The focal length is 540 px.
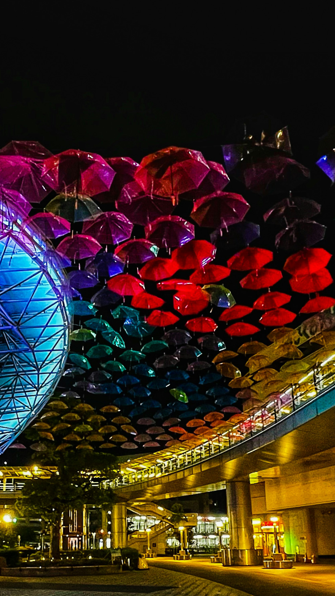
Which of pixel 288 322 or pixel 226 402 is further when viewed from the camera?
pixel 226 402

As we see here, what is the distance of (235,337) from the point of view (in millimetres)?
23334

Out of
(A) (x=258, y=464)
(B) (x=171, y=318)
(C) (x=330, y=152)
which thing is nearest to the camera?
(C) (x=330, y=152)

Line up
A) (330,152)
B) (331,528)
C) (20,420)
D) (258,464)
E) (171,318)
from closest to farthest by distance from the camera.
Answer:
1. (330,152)
2. (171,318)
3. (20,420)
4. (258,464)
5. (331,528)

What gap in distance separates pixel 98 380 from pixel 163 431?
12.4m

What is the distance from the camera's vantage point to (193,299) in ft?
58.2

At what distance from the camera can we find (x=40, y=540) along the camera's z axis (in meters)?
69.0

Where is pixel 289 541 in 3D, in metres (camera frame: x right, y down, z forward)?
(11.75, 23.12, 48.52)

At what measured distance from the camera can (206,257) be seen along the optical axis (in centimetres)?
1545

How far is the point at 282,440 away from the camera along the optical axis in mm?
28457

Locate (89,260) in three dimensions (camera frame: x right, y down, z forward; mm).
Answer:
(-2392, -1012, 16837)

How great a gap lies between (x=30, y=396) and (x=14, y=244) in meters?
14.9

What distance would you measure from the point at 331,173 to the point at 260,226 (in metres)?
5.59

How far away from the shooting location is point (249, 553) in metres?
39.1

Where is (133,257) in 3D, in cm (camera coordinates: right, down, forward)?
(-96, -97, 1512)

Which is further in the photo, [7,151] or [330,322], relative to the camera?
[330,322]

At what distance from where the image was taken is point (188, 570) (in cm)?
3576

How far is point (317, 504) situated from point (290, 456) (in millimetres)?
12099

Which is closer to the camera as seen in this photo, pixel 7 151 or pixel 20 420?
pixel 7 151

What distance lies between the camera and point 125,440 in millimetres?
42023

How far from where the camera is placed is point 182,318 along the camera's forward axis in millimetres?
21432

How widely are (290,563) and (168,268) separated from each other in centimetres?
3009

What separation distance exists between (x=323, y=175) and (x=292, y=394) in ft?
35.1
